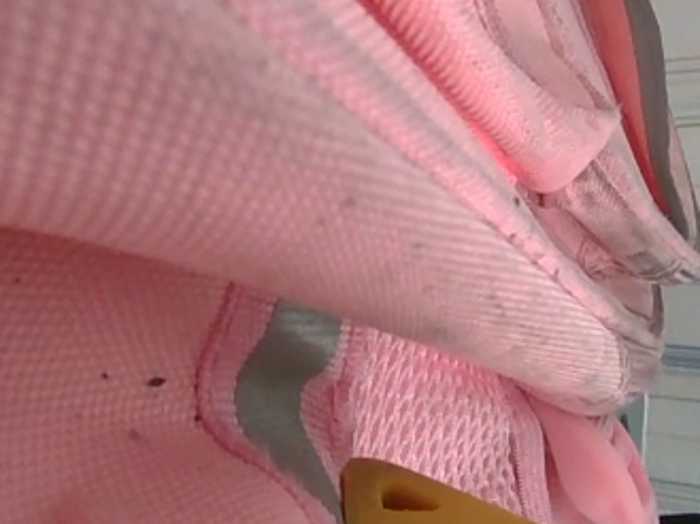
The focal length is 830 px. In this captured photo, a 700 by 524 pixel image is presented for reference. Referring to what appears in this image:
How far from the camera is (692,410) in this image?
0.654 m

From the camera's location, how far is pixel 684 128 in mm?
587

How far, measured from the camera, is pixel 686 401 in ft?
2.142

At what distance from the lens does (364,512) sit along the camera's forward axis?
78mm

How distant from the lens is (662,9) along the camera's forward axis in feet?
1.871

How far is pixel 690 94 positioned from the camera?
22.81 inches
